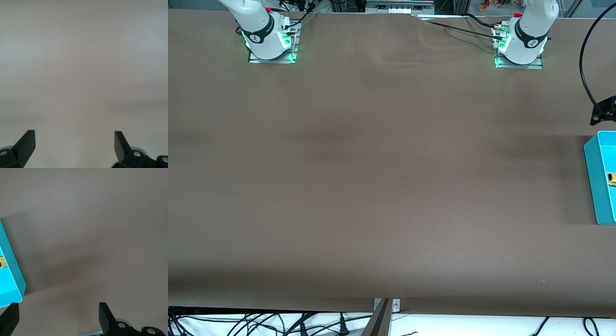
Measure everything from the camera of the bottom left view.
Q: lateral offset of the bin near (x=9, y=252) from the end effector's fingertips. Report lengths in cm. left by 20.5 cm
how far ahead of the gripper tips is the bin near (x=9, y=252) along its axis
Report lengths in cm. about 33.4 cm
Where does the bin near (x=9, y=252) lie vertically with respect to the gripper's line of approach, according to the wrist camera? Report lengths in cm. up by 3.7 cm
